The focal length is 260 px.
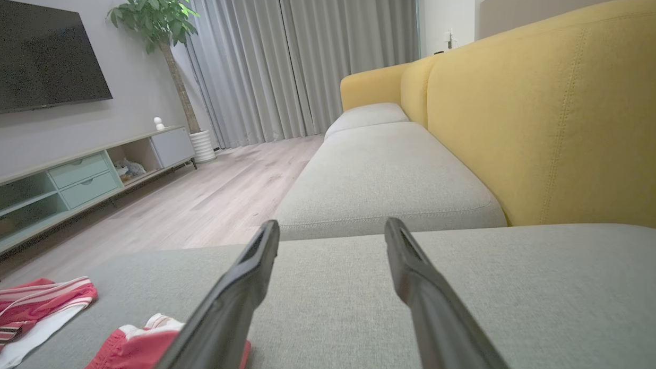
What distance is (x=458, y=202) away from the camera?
583mm

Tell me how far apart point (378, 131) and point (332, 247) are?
1006mm

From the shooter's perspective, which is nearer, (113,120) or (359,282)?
(359,282)

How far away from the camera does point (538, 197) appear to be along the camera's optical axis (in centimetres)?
50.3

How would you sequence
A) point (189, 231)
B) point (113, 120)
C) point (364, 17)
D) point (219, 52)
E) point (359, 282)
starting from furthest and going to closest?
point (219, 52), point (364, 17), point (113, 120), point (189, 231), point (359, 282)

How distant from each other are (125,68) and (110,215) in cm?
160.4

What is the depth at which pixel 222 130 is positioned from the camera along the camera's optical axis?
397.9cm

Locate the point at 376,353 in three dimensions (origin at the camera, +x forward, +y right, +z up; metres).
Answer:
(0.235, 0.046, -0.161)

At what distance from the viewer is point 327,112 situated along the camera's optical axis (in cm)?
370.9

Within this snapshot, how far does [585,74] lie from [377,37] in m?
3.340

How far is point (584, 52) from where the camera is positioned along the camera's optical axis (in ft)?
1.336

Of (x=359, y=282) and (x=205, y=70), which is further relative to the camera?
(x=205, y=70)

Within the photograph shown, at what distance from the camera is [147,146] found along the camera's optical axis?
2508mm

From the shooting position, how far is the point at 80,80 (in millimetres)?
2183

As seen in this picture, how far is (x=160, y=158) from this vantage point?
254.4cm

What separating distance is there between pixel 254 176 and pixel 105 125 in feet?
4.868

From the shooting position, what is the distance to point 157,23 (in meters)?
2.780

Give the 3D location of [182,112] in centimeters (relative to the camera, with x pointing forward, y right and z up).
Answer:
(340.5, -184.8, 90.9)

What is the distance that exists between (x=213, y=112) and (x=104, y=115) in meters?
1.585

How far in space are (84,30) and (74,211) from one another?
163.3 centimetres

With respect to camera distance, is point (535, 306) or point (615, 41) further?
point (615, 41)

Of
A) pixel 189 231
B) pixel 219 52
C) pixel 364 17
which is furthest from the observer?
pixel 219 52

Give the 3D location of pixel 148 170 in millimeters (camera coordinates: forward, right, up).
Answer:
(2594, -1779, 135)
